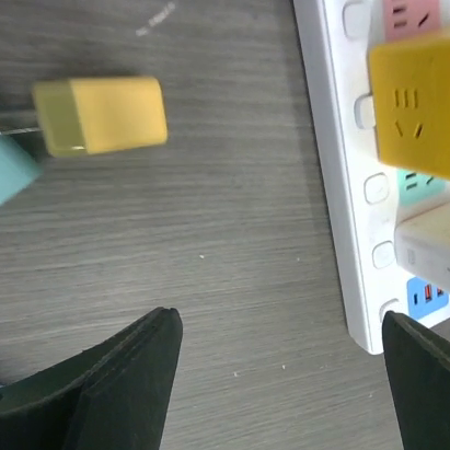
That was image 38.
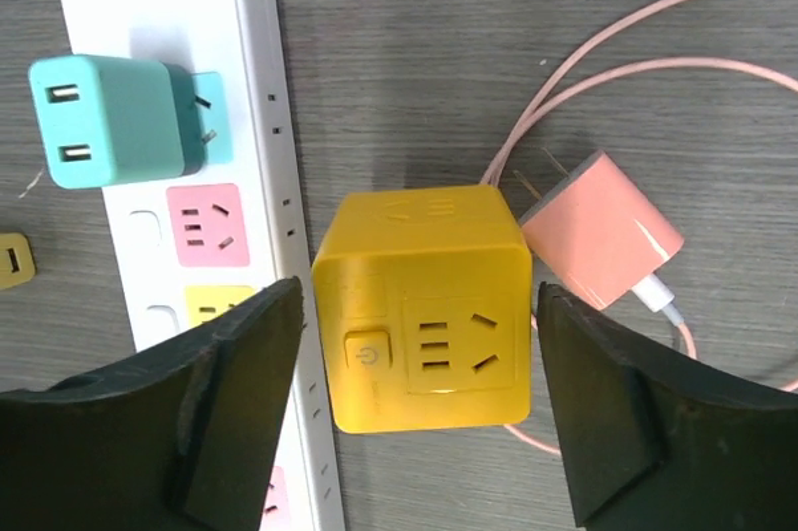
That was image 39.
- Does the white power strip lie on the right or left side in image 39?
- left
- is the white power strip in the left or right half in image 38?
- right
